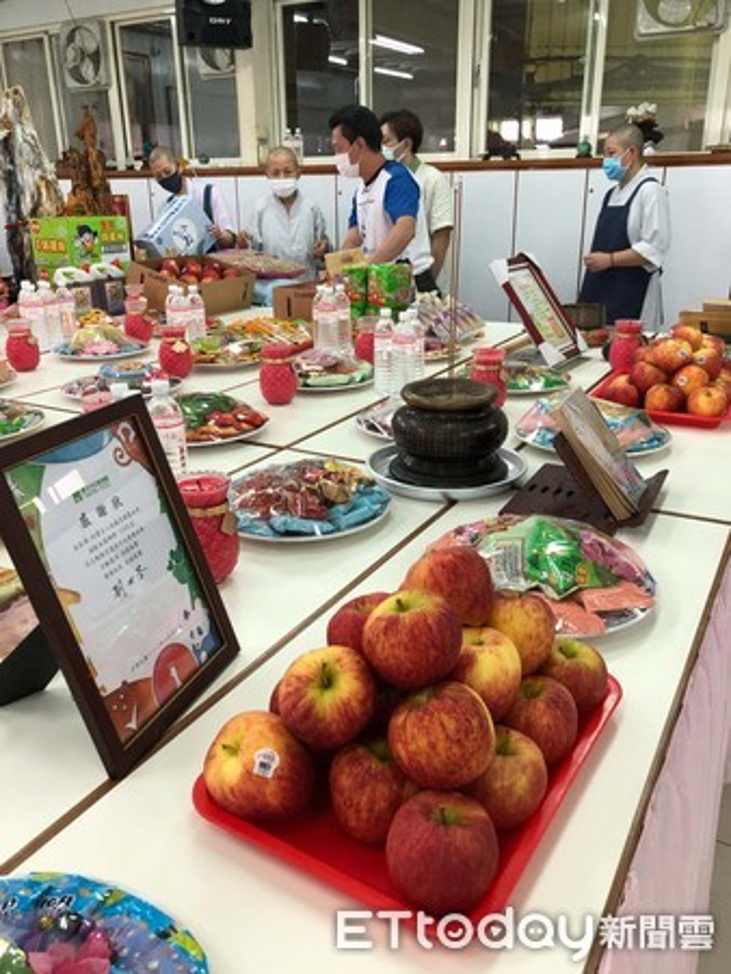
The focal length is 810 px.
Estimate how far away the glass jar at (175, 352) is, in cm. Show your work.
Edge pixels: (175, 327), (175, 379)
Actual size ≈ 14.2 cm
Size in pixels = 379 - 327 = 52 px
Distance from the camera = focal length · actual size / size in pixels = 810 · 14.2 / 52 = 221.2 cm
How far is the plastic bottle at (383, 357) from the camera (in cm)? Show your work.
Edge pixels: (383, 308), (383, 396)
Actual size ≈ 23.2 cm
Size in pixels = 396 - 308 = 88 px
Distance from the camera = focal length · actual size / size in pixels = 810 · 23.2 / 88 = 213.5 cm
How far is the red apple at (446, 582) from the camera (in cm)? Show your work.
Edge pixels: (411, 565), (491, 612)
Actual size ≈ 8.8 cm
Size in pixels = √((491 - 411)² + (612 - 565)²) = 93 px
Distance from the camera = focal length · actual size / size in pixels = 810 · 8.8 / 93 = 76.6 cm
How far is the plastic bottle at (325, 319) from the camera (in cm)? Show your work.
Edge pixels: (324, 284), (326, 353)
Actual size ≈ 20.6 cm
Size in pixels = √((326 - 324)² + (353 - 284)²) = 69 px
Distance from the camera = focal length · actual size / size in pixels = 810 · 20.6 / 69 = 241.8 cm
